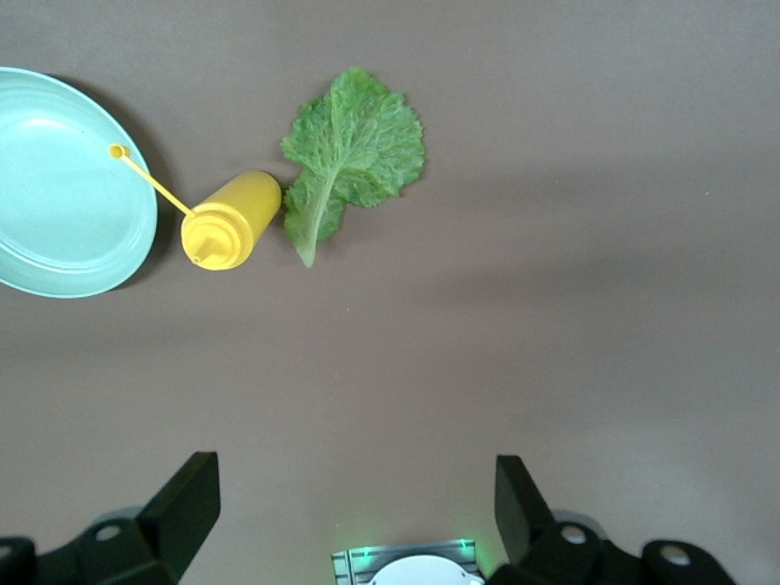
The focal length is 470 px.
Since the mint-green plate at pixel <77, 212> won't move, the lettuce leaf must go to the left in the image to meet it.
The yellow squeeze bottle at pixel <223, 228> is placed, relative to the mint-green plate at pixel <77, 212>, to the right in this shot.
Toward the lettuce leaf, the yellow squeeze bottle must move in the image in this vertical direction: up.
